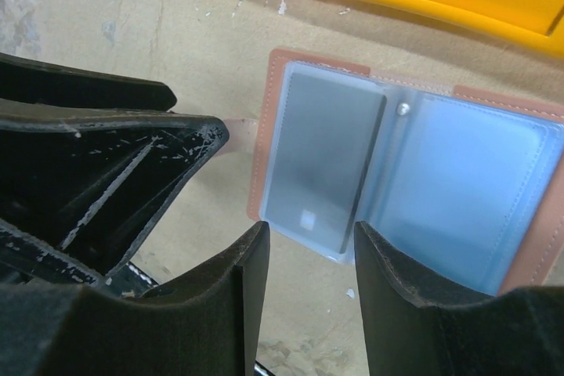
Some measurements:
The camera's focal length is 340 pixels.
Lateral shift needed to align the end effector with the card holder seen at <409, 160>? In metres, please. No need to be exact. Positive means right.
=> +0.04
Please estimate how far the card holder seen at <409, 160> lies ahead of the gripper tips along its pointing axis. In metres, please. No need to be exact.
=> 0.03
